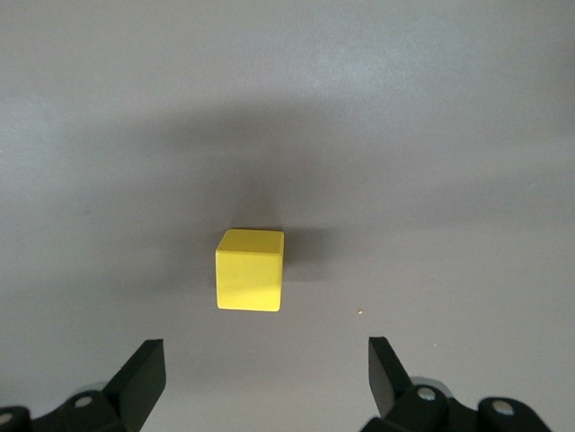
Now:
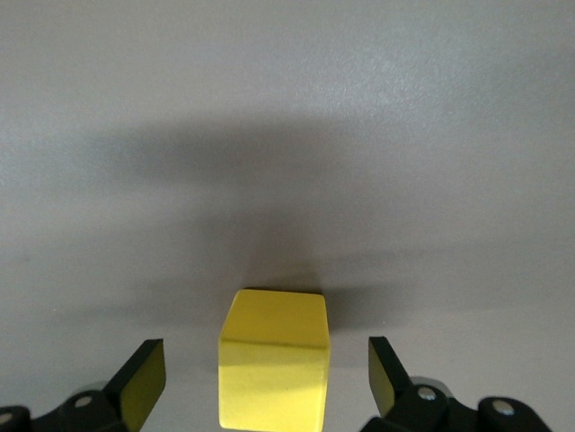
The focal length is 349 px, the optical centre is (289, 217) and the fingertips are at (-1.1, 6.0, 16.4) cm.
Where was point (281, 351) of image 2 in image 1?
[253, 257]
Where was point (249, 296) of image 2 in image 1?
[234, 232]
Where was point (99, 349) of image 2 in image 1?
[139, 269]
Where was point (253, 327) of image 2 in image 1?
[236, 246]
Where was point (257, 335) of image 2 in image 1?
[239, 249]
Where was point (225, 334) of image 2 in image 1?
[220, 248]
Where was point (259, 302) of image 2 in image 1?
[240, 235]
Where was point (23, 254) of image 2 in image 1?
[85, 208]
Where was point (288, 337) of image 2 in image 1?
[258, 250]
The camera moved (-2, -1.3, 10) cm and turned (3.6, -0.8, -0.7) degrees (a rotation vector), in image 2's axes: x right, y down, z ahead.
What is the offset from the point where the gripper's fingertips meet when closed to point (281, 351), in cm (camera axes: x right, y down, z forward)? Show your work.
Same point in image 1: (253, 257)
Lens distortion: small
Without the rotation = (253, 257) rotated by (-3.6, 0.8, 0.7) degrees = (257, 279)
Disparity in y = 279 - 351 = -72 px
Pixels from centre = 279 - 217 = 62 px
Depth = (focal length × move down - pixels from centre × move ahead) / disparity = (349 × (-1.3) - 62 × 10) / (-72) = (-453.7 - 620) / (-72) = -1073.7 / (-72) = 14.9 cm
Right of the camera = (x - centre x) × depth / focal length = (281 - 289) × 14.9 / 349 = -0.3 cm
Down from the camera = (y - centre y) × depth / focal length = (351 - 217) × 14.9 / 349 = 5.7 cm
Offset = (right, down, depth) - fingertips = (-0.3, 5.7, 14.9) - (-1.1, 6.0, 16.4) = (0.8, -0.3, -1.5) cm
Between the fingers? yes
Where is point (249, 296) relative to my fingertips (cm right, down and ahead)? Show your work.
Same point in image 1: (234, 232)
Lens distortion: small
Without the rotation = (234, 232) rotated by (-3.6, 0.8, 0.7) degrees = (238, 253)
Disparity in y = 253 - 296 = -43 px
Pixels from centre = 253 - 217 = 36 px
Depth = (focal length × move down - pixels from centre × move ahead) / disparity = (349 × (-1.3) - 36 × 10) / (-43) = (-453.7 - 360) / (-43) = -813.7 / (-43) = 18.9 cm
Right of the camera = (x - centre x) × depth / focal length = (249 - 289) × 18.9 / 349 = -2.2 cm
Down from the camera = (y - centre y) × depth / focal length = (296 - 217) × 18.9 / 349 = 4.3 cm
Offset = (right, down, depth) - fingertips = (-2.2, 4.3, 18.9) - (-1.1, 6.0, 16.4) = (-1.1, -1.7, 2.5) cm
Between the fingers? no
